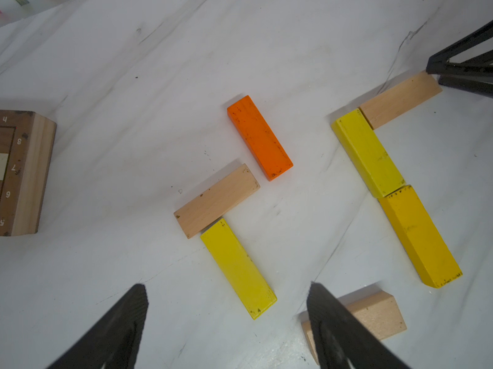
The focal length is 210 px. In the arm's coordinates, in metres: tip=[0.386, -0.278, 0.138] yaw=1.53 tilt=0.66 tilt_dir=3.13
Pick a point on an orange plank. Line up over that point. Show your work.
Orange plank: pixel (259, 137)
Where the gripper would land: (230, 257)
Gap right in the picture: about 0.031 m
Gap up in the picture: about 0.114 m
Picture right, in the arm's axes = (cos(yaw), sin(yaw)) = (cos(1.53), sin(1.53)) = (0.041, 0.999)
Picture up, in the arm's axes = (-sin(yaw), cos(yaw)) = (-0.999, 0.041)
Move = gap right * picture right + gap up * picture up = 0.031 * (0.041, 0.999) + 0.114 * (-0.999, 0.041) = (-0.113, 0.036) m
New position = tip + move = (0.386, -0.278) + (-0.113, 0.036) = (0.273, -0.242) m
Distance to move = sqrt((-0.113)^2 + 0.036^2) = 0.119 m
Lined up already (within 0.02 m)? 0.119 >= 0.02, so no
